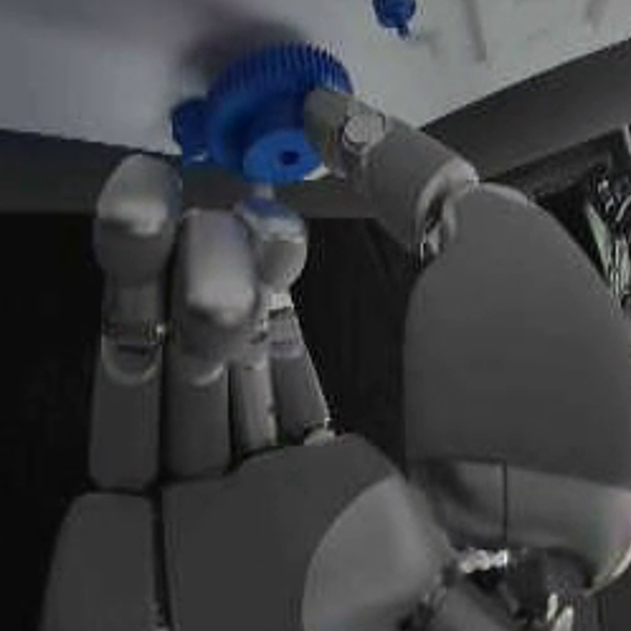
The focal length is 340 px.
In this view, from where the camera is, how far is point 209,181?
237 millimetres

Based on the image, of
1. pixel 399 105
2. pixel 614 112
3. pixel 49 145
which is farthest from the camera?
pixel 614 112

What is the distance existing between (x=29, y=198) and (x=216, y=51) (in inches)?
6.34

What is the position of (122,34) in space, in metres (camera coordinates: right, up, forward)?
(-0.063, 0.068, 0.083)

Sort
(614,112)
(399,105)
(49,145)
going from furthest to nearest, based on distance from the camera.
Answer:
(614,112)
(399,105)
(49,145)

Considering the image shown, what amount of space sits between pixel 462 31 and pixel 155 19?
130 mm

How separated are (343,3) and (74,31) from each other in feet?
0.298

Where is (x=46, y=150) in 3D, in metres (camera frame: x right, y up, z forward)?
(-0.137, 0.060, 0.133)

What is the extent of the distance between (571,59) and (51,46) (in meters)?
0.281

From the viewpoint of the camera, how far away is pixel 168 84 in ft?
0.379

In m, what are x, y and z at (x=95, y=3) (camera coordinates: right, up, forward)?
(-0.065, 0.067, 0.068)

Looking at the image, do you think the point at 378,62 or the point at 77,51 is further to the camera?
the point at 378,62

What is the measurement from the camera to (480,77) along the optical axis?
171 millimetres

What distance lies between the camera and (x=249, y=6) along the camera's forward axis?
9.0 centimetres

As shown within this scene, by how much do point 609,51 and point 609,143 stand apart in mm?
1226

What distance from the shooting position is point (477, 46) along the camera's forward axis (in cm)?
13.3

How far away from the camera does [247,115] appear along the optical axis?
11.4 centimetres

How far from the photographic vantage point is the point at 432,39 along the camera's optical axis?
127 mm

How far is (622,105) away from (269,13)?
0.460 m

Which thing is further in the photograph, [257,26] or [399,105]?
[399,105]

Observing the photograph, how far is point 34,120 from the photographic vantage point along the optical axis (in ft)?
0.332

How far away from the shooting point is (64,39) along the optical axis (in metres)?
0.074
